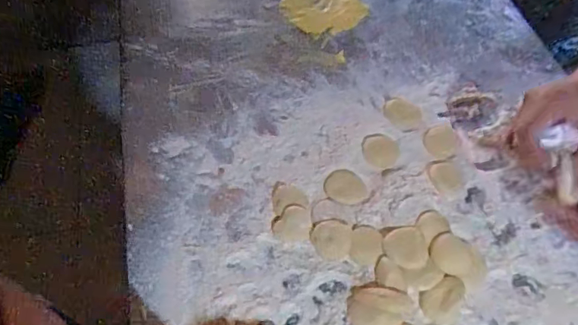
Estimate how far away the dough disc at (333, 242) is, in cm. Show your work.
Edges: (309, 239), (351, 239)
Real size ≈ 4.7 cm
Size in pixels = 351 − 309 = 42 px
Focal length ≈ 480 px
Depth = focal length × real size ÷ size in pixels = 480 × 4.7 ÷ 42 = 53.7 cm
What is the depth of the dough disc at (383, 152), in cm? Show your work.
Edges: (362, 152), (399, 152)
Real size ≈ 4.7 cm
Size in pixels = 399 − 362 = 37 px
Depth = focal length × real size ÷ size in pixels = 480 × 4.7 ÷ 37 = 61.0 cm
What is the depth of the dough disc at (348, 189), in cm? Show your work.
Edges: (323, 188), (367, 188)
Real size ≈ 5.3 cm
Size in pixels = 367 − 323 = 44 px
Depth = focal length × real size ÷ size in pixels = 480 × 5.3 ÷ 44 = 57.8 cm
